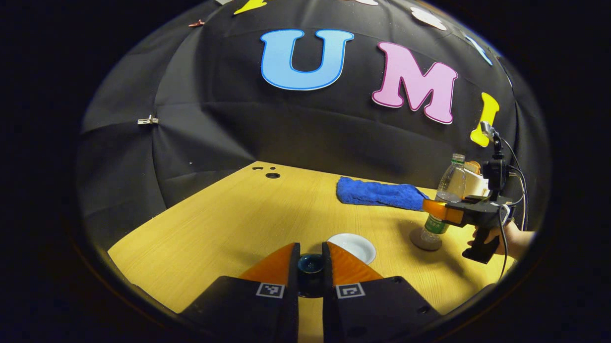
more distant of the surface at (382,150) / the coaster at (426,239):
The surface at (382,150)
the surface at (429,223) distance from viewpoint:
9.4 inches
measured depth of the surface at (267,222):
12.8 inches
the surface at (278,157) z distance from camera:
26.9 inches
